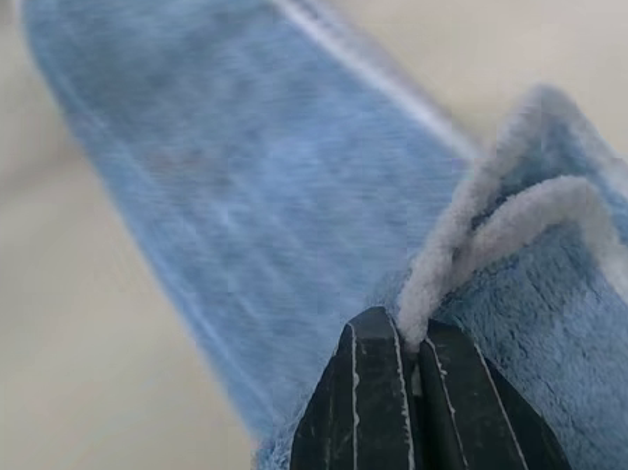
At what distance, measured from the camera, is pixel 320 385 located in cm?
7.2

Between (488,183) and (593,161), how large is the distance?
0.03 meters

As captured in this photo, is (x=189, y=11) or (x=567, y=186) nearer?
(x=567, y=186)

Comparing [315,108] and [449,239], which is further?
[315,108]

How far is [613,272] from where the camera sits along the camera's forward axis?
0.10m

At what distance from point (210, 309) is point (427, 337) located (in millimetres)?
90

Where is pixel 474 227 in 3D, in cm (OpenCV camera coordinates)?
(2.7, -0.1, 9.0)

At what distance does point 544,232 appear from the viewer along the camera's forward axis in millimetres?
100

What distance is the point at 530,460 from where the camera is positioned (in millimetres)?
59

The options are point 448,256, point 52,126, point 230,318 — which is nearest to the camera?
point 448,256

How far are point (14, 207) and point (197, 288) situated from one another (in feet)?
0.27

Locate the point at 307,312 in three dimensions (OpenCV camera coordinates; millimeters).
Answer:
(-2, 20, 143)

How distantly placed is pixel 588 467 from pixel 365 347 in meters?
0.04

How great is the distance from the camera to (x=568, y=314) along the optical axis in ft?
0.32

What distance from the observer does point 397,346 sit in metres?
0.07

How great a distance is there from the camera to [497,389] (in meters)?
0.07

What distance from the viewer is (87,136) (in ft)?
0.68

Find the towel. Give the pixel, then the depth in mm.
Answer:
[238,202], 171 mm
